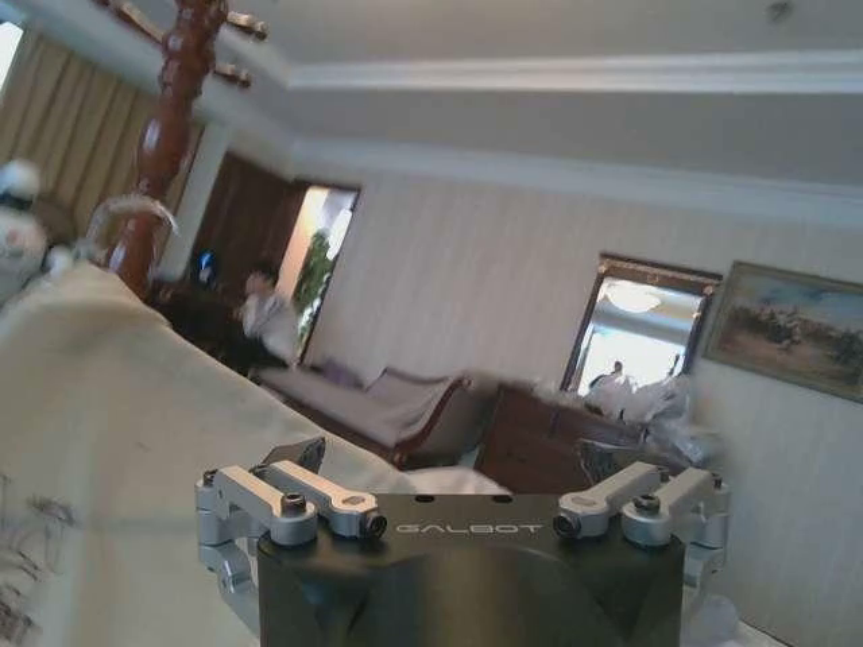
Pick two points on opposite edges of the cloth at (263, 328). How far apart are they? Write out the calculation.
Real span ≈ 38.0 cm
Edge pixels: (244, 328), (297, 328)
Span in pixels = 297 − 244 = 53 px
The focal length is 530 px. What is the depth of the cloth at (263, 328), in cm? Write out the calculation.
Depth = focal length × real span / span in pixels = 530 × 38.0 / 53 = 380.0 cm
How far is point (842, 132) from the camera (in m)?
2.435
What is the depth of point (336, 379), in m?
4.192
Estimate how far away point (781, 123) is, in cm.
250.3
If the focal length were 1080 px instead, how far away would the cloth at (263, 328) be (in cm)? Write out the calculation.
Depth = focal length × real span / span in pixels = 1080 × 38.0 / 53 = 774.3 cm
